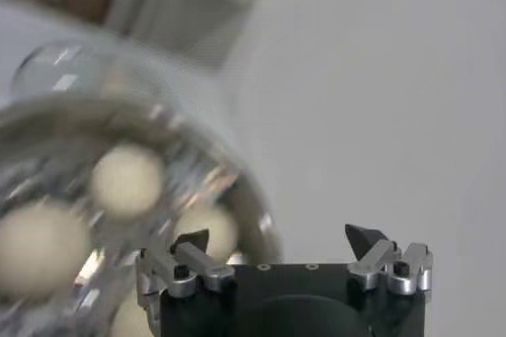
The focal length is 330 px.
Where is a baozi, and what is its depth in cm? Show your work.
Position in the image: (128, 179)
Endpoints: (106, 210), (149, 151)
Span in the image = √((149 - 106)² + (210 - 151)²) = 73 px
Real span ≈ 8.0 cm
Distance = focal length · real span / span in the image = 330 · 8.0 / 73 = 36.2 cm
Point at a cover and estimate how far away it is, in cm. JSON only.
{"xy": [70, 67], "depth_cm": 63.0}
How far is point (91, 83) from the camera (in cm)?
63.7
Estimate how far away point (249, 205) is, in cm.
40.0
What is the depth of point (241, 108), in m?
0.836
